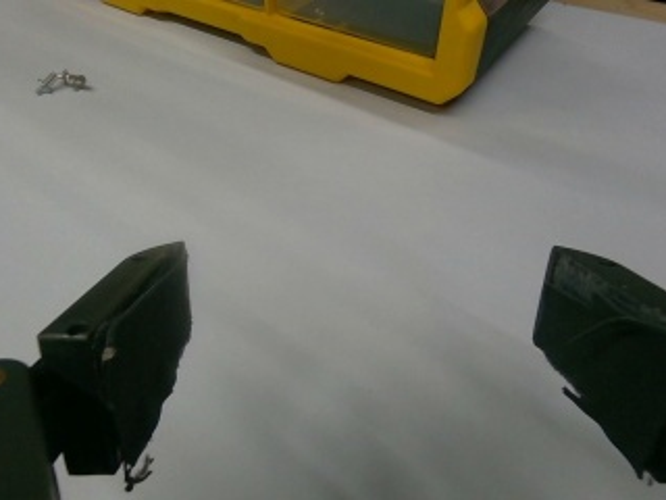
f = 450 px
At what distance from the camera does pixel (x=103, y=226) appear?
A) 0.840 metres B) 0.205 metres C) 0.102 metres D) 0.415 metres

B

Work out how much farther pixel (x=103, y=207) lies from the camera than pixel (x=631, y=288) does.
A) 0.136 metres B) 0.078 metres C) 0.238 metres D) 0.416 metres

A

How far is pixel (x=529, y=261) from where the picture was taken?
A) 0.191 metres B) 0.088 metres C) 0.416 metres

A

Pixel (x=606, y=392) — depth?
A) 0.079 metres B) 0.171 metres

A

